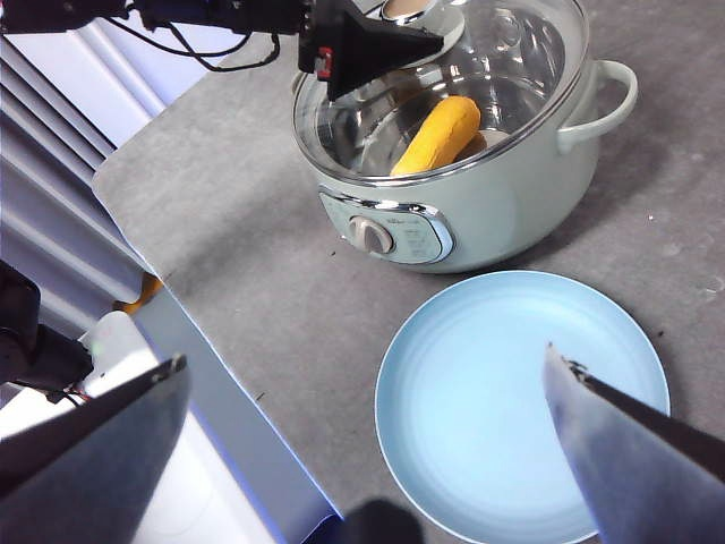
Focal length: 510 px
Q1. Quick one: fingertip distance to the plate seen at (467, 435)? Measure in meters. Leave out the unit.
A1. 0.269

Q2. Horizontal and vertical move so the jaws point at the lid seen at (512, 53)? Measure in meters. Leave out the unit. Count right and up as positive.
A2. [+0.124, +0.087]

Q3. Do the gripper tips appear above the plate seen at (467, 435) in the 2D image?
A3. yes

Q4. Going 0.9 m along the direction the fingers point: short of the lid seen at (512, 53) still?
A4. no

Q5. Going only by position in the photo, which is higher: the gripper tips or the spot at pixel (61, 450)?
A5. the gripper tips

